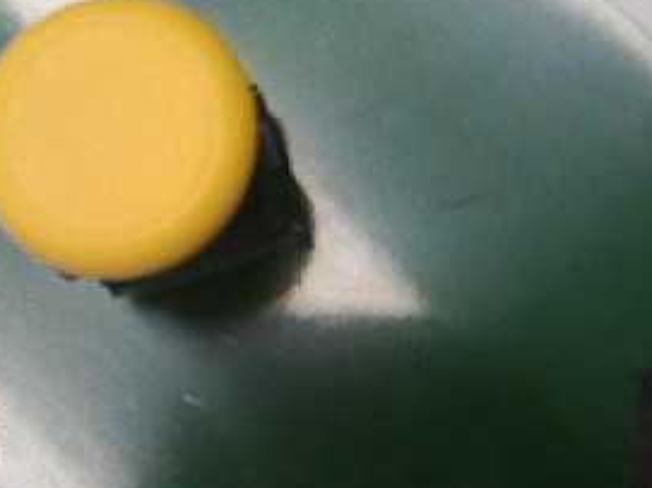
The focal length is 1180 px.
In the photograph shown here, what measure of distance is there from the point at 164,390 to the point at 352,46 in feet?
0.25

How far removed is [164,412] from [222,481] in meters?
0.02

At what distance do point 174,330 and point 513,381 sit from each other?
0.06 meters

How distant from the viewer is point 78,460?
22.6 centimetres

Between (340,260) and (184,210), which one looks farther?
(340,260)

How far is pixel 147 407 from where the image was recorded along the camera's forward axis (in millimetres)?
226

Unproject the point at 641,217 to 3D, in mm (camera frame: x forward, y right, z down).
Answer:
(225, 59, -5)

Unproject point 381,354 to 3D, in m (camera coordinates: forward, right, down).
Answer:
(0.225, 0.010, 0.021)

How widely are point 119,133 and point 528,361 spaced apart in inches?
4.11

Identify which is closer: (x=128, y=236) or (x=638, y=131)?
(x=128, y=236)

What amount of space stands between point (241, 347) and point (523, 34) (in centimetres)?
8.1

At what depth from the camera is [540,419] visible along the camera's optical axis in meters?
0.22

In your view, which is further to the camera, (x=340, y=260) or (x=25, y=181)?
(x=340, y=260)

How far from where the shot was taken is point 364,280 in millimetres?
227

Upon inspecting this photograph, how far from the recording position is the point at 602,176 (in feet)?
0.74

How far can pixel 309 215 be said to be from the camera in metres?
0.23

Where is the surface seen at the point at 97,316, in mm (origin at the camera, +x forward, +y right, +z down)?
(228, -44, 14)

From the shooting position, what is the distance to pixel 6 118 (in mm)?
150

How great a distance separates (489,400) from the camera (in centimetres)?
22.3

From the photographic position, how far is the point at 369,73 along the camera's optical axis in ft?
0.76
